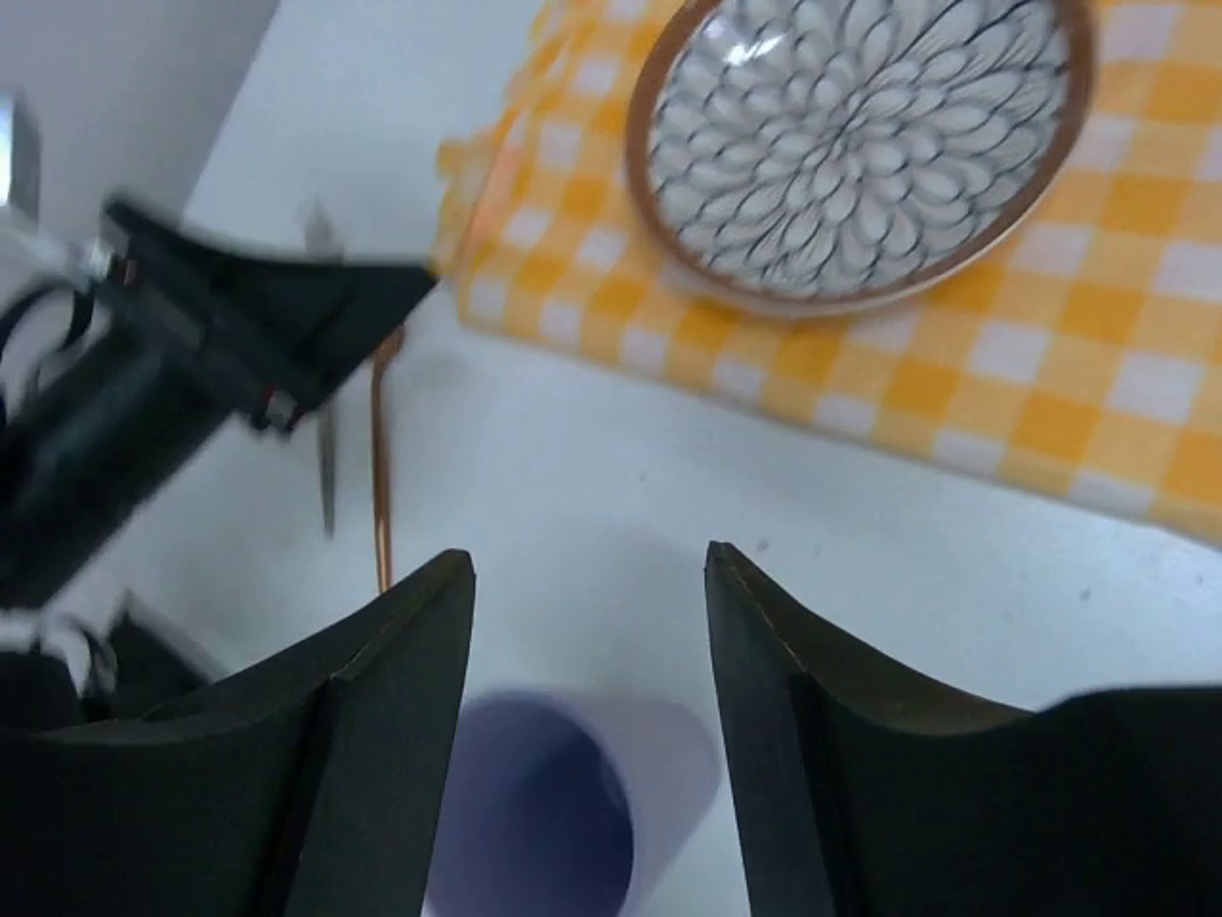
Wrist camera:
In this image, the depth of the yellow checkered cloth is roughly 29.3 cm.
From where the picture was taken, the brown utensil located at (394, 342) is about 46.5 cm away.
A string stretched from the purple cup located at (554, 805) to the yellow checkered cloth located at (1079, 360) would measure 27.9 cm.
